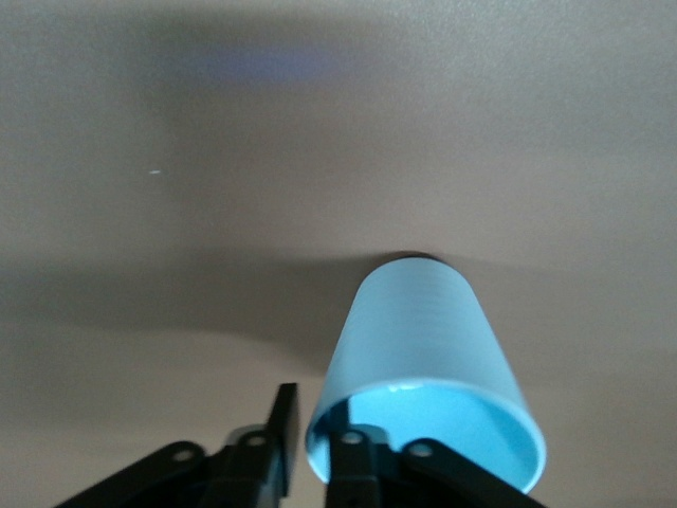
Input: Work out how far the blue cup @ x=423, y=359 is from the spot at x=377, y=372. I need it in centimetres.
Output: 1.4 centimetres
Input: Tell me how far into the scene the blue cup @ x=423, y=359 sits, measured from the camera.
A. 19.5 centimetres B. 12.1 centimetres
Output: B
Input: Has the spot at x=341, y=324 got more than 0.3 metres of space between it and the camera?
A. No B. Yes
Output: A
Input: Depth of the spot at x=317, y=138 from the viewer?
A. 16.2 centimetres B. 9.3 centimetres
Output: A
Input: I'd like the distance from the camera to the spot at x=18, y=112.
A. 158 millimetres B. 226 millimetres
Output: A
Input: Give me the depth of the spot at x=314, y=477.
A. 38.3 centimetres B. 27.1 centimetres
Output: B
